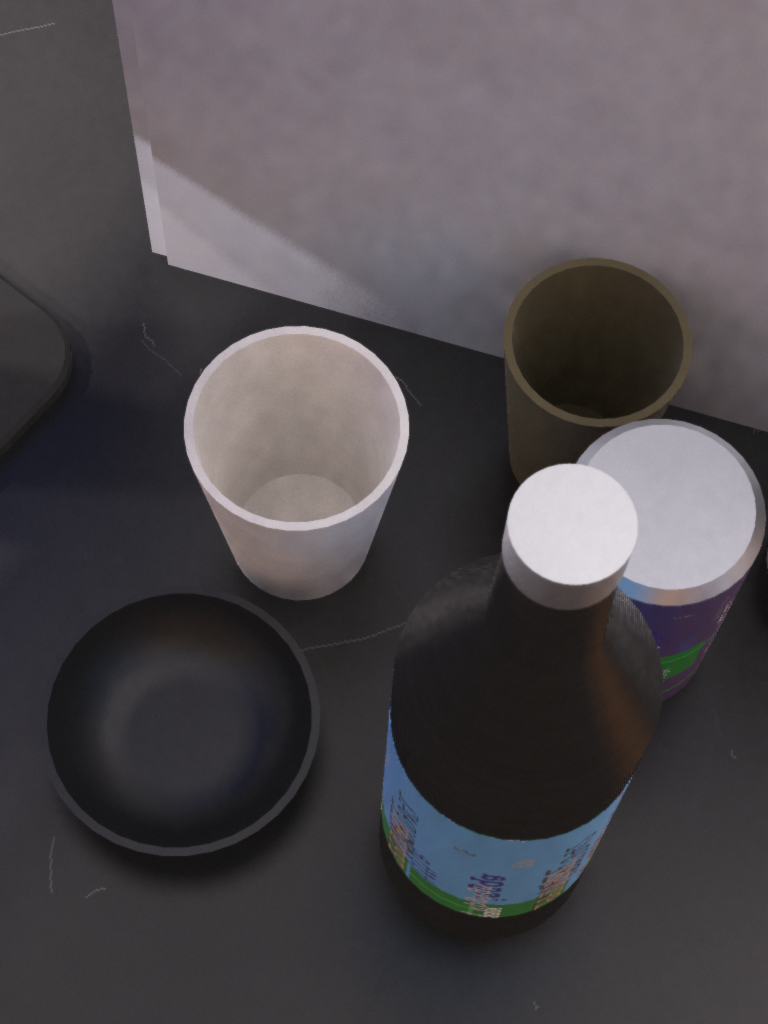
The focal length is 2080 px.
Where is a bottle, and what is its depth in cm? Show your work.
Location: (519, 713)
Edges: (399, 639), (639, 759)
Apparent size = √((639 - 399)² + (759 - 639)²) = 268 px
Physical size ≈ 7.5 cm
Distance = focal length × physical size / apparent size = 2080 × 7.5 / 268 = 58.2 cm
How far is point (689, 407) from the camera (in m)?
0.82
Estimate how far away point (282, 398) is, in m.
0.76
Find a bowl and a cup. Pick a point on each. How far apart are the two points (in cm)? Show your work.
Bowl: at (179, 720), depth ≈ 76.5 cm
Cup: at (297, 454), depth ≈ 79.0 cm
Gap across the image ≈ 10.7 cm
Depth gap = 79.0 - 76.5 = 2.5 cm
Total distance = √(gap across the image² + depth gap²) = √(10.7² + 2.5²) = 11.0 cm
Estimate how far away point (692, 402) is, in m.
0.82
